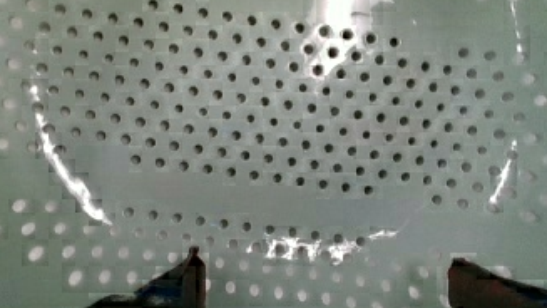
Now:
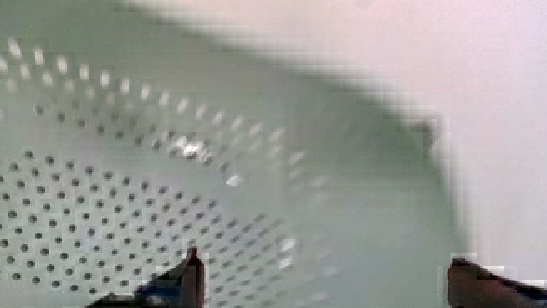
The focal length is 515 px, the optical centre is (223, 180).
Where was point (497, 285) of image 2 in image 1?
on the gripper
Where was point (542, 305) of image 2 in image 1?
on the gripper
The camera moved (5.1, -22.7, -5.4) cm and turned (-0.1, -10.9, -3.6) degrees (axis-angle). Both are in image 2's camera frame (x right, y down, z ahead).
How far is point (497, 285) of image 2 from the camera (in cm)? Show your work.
In image 1: it moves with the camera, so can't triangulate
Depth ≈ 14.4 cm
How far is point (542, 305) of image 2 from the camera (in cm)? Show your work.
In image 1: it moves with the camera, so can't triangulate
Depth ≈ 12.6 cm
